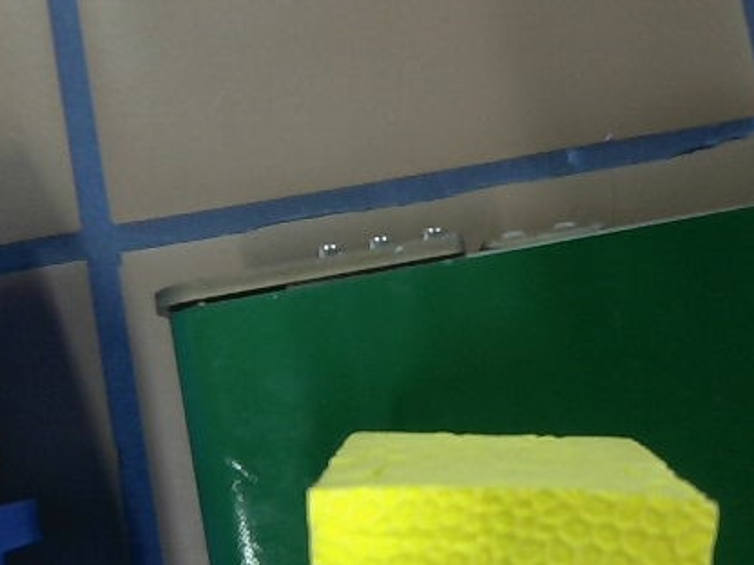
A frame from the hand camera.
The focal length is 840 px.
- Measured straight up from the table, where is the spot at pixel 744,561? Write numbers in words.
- seven centimetres
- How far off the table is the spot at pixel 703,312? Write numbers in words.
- seven centimetres
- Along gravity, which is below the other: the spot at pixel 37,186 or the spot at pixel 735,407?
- the spot at pixel 37,186
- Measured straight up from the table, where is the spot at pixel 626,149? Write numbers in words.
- zero centimetres
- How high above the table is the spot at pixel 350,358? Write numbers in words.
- seven centimetres
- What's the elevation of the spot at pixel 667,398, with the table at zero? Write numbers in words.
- seven centimetres
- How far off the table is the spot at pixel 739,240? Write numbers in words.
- seven centimetres
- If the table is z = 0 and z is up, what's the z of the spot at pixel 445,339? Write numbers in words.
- seven centimetres
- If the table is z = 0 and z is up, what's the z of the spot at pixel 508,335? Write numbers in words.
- seven centimetres
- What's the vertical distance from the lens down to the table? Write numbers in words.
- twenty-eight centimetres
